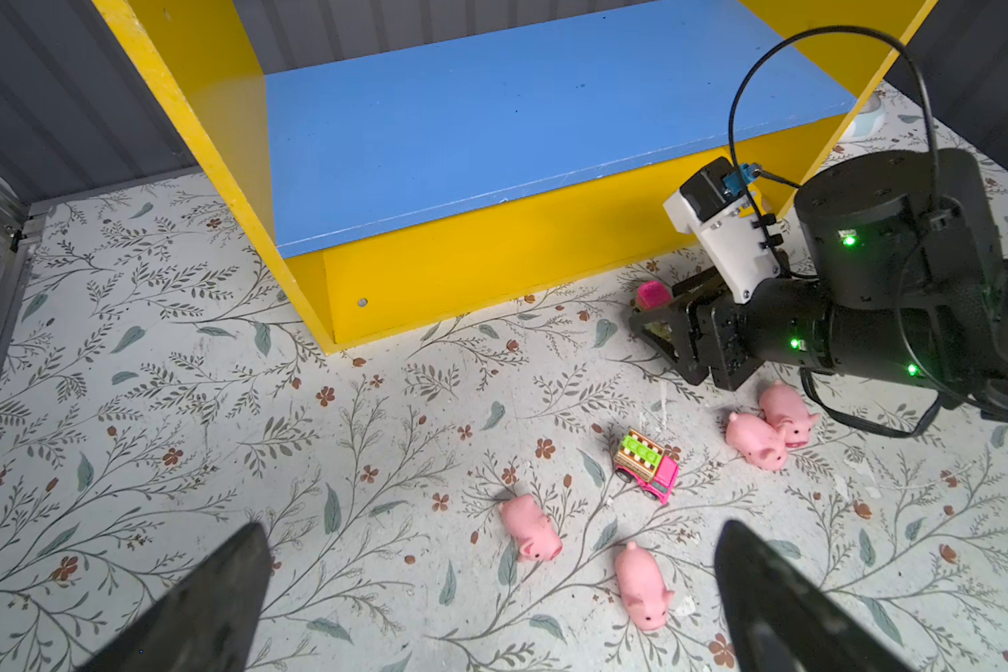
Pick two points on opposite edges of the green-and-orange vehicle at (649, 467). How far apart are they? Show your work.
True size: about 4.7 cm
Edge pixels: (618, 448), (674, 483)
Apparent size = sqrt((674 - 618)^2 + (483 - 448)^2) = 66 px
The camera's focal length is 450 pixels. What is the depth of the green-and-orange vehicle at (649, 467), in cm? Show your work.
Depth = focal length * true size / apparent size = 450 * 4.7 / 66 = 32.0 cm
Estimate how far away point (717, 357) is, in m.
0.329
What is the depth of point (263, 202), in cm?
30.3
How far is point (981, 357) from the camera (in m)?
0.227
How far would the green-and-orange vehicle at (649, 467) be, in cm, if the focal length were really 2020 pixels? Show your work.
Depth = focal length * true size / apparent size = 2020 * 4.7 / 66 = 143.8 cm
